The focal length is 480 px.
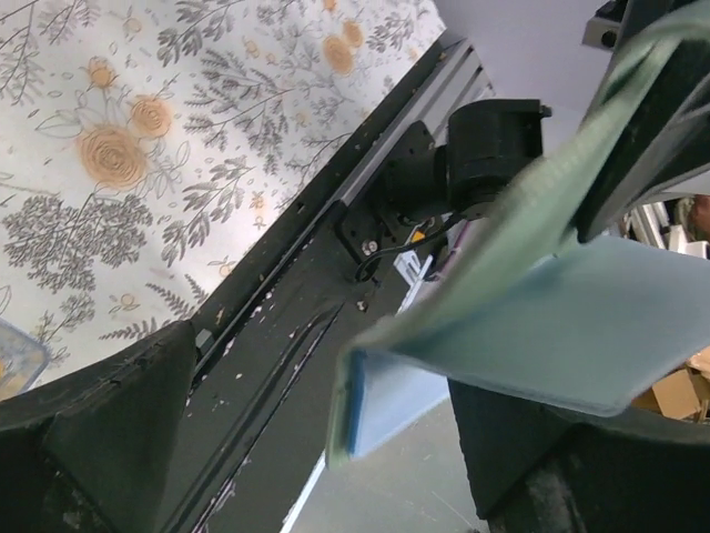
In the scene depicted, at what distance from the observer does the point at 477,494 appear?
0.12 metres

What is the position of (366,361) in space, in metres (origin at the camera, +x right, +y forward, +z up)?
(0.003, 0.126, -0.025)

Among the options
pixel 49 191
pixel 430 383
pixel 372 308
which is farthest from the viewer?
pixel 372 308

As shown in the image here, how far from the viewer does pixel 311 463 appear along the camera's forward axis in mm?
364

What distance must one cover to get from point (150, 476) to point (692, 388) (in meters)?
3.29

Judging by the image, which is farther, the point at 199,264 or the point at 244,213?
the point at 244,213

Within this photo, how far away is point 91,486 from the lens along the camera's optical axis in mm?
79

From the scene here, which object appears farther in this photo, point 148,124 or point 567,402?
point 148,124

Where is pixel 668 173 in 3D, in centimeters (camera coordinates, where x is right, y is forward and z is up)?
(9.0, 14.3, 2.7)

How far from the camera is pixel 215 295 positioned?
0.33m

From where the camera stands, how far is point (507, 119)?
382mm

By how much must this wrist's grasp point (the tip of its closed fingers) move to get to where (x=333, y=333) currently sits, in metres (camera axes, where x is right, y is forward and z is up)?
(-0.007, 0.254, -0.036)

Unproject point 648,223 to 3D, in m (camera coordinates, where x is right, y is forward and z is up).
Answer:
(0.678, 1.148, 0.099)

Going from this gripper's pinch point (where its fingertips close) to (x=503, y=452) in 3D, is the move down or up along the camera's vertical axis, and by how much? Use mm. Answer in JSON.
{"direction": "down", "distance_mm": 18}

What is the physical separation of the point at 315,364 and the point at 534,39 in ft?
1.73

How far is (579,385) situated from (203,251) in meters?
0.28

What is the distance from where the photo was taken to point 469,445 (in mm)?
122

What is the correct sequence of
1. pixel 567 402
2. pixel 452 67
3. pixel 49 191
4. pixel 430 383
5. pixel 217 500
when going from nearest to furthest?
1. pixel 567 402
2. pixel 430 383
3. pixel 49 191
4. pixel 217 500
5. pixel 452 67

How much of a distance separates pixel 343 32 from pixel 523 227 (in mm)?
448

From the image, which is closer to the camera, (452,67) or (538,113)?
(538,113)

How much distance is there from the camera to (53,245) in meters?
0.26

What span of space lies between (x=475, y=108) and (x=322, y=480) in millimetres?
318

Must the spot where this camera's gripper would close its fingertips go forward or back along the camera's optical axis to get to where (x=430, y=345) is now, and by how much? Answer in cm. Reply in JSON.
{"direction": "back", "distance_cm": 4.3}

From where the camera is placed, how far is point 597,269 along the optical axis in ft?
0.43

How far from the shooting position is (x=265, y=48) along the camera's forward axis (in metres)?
0.40

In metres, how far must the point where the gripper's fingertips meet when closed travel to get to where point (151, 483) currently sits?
0.06

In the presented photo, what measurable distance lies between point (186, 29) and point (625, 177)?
0.33m
